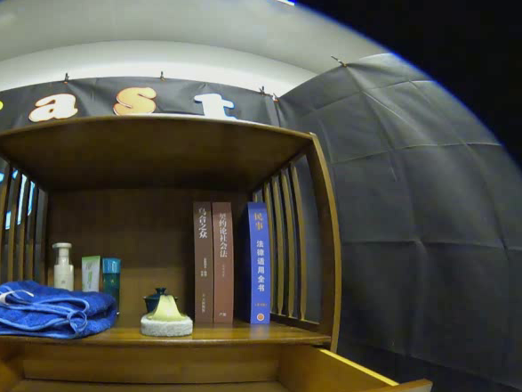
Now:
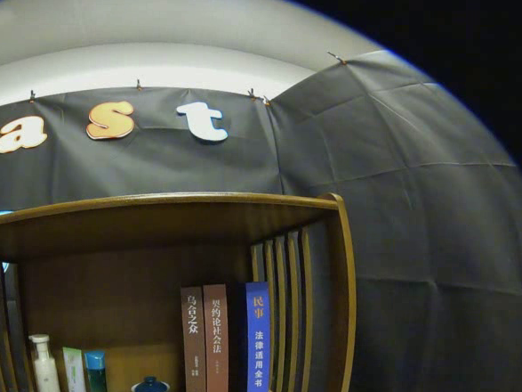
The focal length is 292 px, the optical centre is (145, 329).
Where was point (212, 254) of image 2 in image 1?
[219, 197]
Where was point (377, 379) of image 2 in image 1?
[372, 332]
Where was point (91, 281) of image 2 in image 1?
[112, 211]
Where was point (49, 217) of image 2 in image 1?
[104, 123]
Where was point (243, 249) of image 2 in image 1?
[246, 195]
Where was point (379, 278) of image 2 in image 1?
[370, 240]
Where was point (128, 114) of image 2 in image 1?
[151, 98]
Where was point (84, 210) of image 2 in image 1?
[131, 119]
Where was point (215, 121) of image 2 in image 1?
[227, 110]
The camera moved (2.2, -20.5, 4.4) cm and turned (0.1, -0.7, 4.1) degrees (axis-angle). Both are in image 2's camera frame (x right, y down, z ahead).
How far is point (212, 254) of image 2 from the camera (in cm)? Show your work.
Same point in image 1: (219, 197)
Lens distortion: too large to triangulate
Depth ≈ 60.1 cm
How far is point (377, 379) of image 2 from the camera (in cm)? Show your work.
Same point in image 1: (372, 332)
Lens distortion: too large to triangulate
Depth ≈ 64.7 cm
